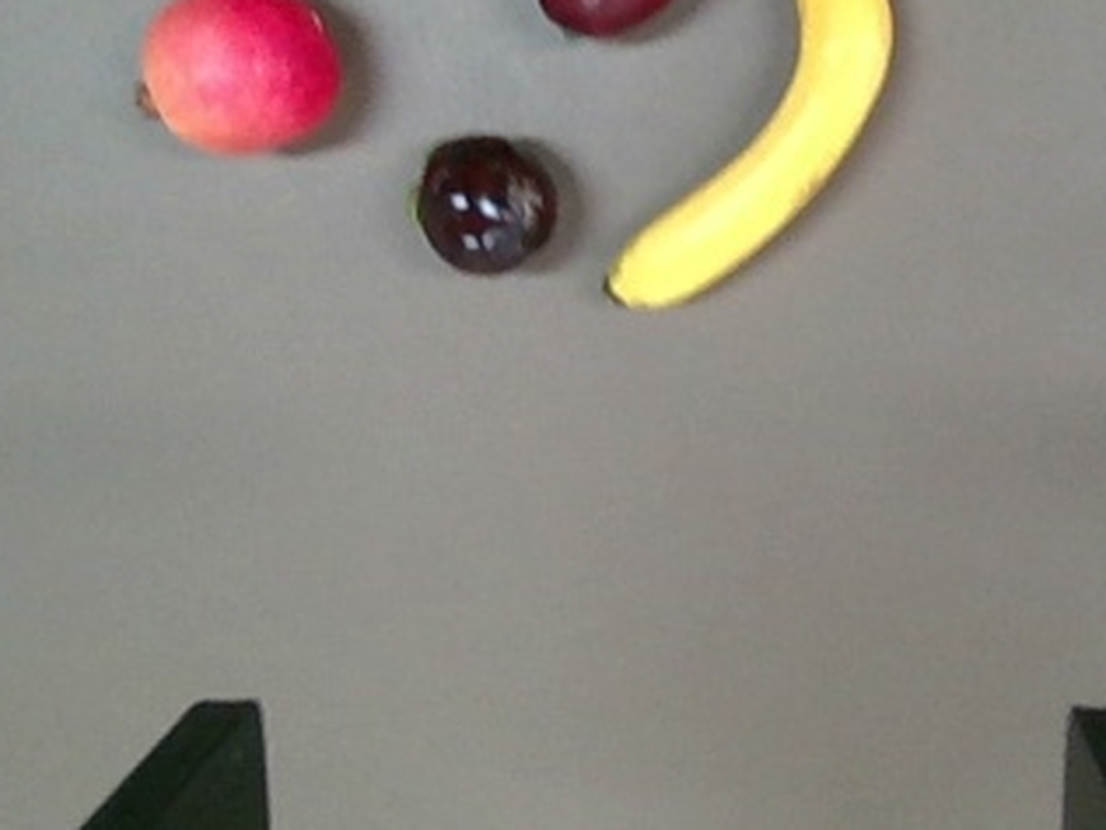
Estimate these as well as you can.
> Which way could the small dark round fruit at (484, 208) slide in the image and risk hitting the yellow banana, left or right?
right
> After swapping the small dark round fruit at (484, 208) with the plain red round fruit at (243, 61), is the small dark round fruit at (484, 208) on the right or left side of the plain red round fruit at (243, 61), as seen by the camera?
left
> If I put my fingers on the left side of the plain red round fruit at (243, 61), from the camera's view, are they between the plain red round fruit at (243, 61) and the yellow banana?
no
